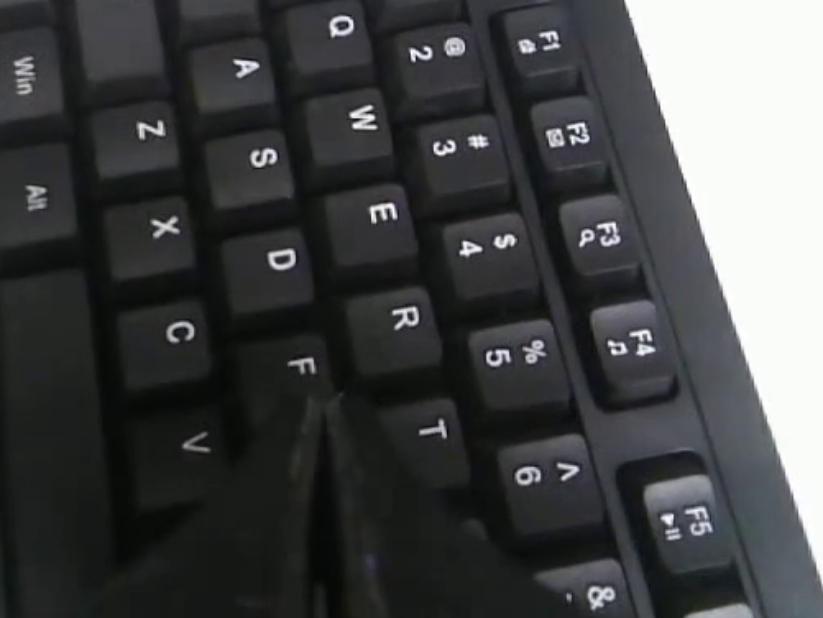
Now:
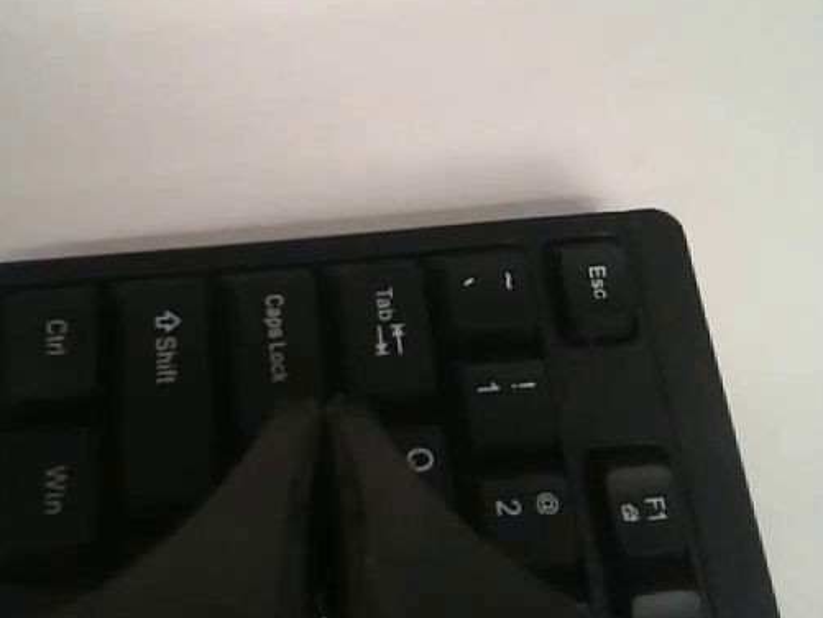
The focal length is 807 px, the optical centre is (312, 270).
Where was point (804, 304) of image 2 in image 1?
out of view
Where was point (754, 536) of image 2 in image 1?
[638, 63]
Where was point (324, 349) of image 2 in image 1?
out of view
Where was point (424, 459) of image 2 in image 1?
[344, 25]
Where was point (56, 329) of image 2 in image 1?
out of view
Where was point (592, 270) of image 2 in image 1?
out of view
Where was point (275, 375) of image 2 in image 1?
out of view
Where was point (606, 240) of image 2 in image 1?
out of view
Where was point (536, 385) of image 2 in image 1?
out of view
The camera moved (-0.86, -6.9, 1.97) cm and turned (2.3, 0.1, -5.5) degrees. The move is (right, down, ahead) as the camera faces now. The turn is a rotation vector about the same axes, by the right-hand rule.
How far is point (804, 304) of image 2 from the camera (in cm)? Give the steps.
Match in image 1: out of view, so can't triangulate
Depth by eye: about 16.0 cm
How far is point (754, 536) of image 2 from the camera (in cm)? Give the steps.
Match in image 1: (638, 63)
Lens distortion: small
Without the rotation = (638, 63) rotated by (-2.3, -0.1, 5.5) degrees = (650, 129)
Shift in y = 129 - 536 = -407 px
Pixels from centre = 129 - 270 = -141 px
Depth = (focal length * move down - pixels from centre * move ahead) / shift = (807 * (-6.9) - (-141) * 1.97) / (-407) = (-5568.3 - (-277.77)) / (-407) = -5290.53 / (-407) = 13.0 cm
